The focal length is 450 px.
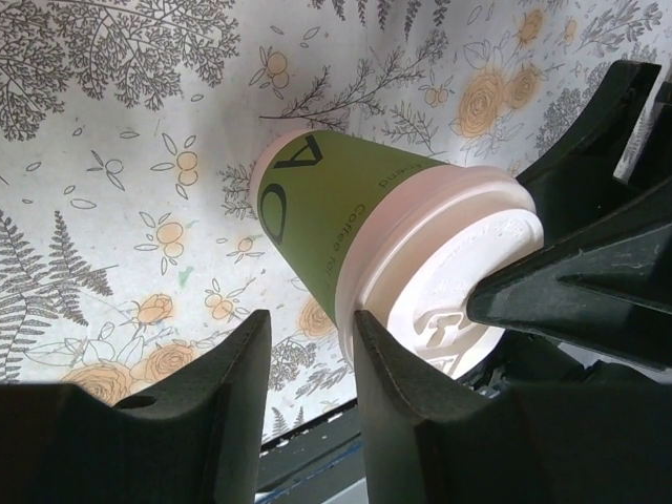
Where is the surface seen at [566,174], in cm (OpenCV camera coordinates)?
(10.6, -3.6, 21.2)

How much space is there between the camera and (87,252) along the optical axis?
198 millimetres

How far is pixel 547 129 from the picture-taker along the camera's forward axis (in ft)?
1.174

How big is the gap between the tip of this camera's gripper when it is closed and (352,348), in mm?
18

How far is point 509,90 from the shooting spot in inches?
12.22

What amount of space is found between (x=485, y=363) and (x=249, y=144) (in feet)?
1.208

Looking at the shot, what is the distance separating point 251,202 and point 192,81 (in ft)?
0.211

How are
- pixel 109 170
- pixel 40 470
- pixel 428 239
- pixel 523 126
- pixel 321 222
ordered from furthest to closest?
pixel 523 126
pixel 109 170
pixel 321 222
pixel 428 239
pixel 40 470

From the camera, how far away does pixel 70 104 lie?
169 mm

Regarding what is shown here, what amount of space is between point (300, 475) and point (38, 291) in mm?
283

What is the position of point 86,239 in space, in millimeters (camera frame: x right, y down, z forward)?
(-111, -5, 195)

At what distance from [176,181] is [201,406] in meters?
0.160

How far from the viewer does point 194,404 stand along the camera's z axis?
6.9 centimetres

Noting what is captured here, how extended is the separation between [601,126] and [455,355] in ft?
0.413

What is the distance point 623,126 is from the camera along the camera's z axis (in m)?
0.210

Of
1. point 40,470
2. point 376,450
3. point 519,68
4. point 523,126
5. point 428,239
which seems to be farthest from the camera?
point 523,126

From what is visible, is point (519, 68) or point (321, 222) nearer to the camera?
point (321, 222)

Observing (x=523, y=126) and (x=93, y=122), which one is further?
(x=523, y=126)

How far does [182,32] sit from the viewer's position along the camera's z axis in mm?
180

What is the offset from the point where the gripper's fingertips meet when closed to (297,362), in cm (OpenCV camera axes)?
(-2.0, 5.8, 17.0)

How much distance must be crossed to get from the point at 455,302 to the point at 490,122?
19.5 centimetres

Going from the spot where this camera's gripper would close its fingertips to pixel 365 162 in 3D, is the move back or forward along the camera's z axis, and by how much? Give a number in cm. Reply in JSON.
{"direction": "forward", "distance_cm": 2.4}

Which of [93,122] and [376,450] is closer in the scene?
[376,450]

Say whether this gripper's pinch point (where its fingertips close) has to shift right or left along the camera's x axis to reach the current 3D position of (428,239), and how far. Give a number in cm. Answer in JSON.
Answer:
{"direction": "right", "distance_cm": 3.6}

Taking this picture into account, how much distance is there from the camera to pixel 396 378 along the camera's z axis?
0.087 m

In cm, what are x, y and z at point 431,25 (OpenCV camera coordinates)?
(5.1, -12.3, 24.8)

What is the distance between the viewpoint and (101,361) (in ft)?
0.749
